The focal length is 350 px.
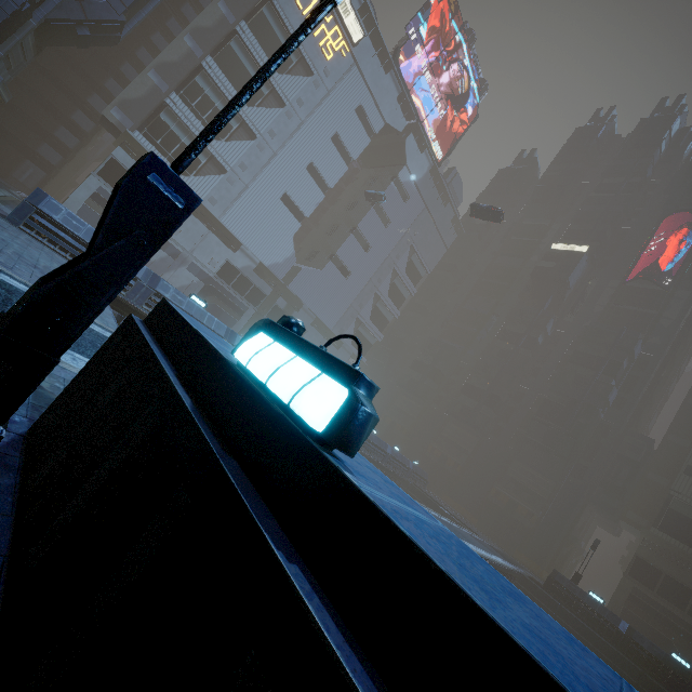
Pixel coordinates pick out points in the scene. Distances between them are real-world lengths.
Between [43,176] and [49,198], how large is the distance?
130 ft

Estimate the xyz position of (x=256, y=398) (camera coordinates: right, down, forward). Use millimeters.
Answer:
(-542, 319, 2102)

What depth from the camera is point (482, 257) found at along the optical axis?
78125 millimetres

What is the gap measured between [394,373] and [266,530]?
74057mm

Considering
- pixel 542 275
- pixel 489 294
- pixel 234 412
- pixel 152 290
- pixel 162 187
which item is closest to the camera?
pixel 234 412

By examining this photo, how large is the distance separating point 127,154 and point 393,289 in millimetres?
46494

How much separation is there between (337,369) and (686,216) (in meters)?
80.8

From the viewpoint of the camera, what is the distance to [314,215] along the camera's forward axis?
7681cm

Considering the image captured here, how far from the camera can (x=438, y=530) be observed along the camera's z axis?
1858mm

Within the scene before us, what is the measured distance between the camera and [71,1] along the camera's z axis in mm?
28188

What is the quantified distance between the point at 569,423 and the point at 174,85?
216 ft

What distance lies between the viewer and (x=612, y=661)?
27656 millimetres

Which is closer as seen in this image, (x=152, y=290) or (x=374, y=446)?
(x=152, y=290)

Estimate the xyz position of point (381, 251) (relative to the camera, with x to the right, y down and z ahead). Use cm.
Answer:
(639, -1721, 6294)

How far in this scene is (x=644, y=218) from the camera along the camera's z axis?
62031 mm

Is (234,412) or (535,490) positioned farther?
(535,490)

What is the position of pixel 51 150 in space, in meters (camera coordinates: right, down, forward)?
(-37.23, -24.66, 43.72)

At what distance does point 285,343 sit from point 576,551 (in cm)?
7182

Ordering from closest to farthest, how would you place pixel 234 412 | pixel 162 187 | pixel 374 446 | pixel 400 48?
pixel 234 412 < pixel 162 187 < pixel 374 446 < pixel 400 48

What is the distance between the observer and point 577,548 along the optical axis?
4941 cm

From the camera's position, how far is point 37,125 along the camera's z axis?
1700 inches

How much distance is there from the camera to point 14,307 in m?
3.10

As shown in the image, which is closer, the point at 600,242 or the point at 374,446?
the point at 374,446
